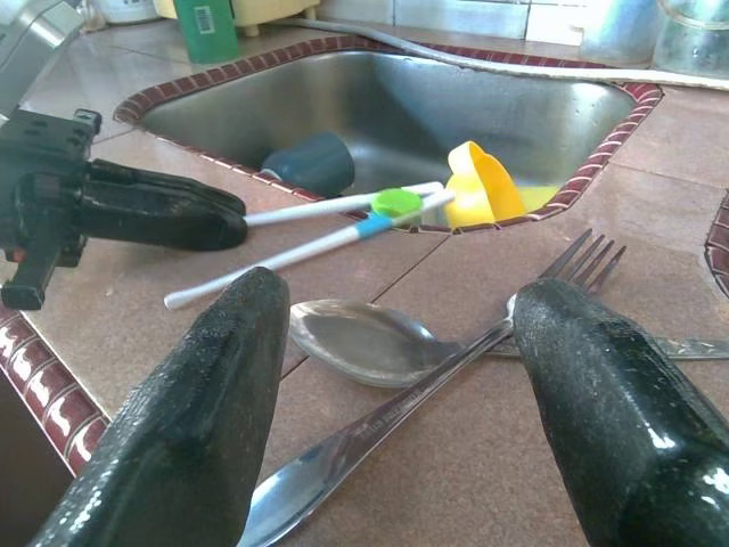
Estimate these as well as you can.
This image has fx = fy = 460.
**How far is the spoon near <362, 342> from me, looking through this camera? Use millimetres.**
~164 millimetres

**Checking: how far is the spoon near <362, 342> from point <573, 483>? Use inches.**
~3.8 inches

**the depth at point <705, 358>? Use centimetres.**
~15.8 centimetres

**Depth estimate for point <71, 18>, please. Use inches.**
~7.3 inches

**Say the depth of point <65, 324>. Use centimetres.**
~19.6 centimetres

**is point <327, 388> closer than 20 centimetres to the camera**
Yes

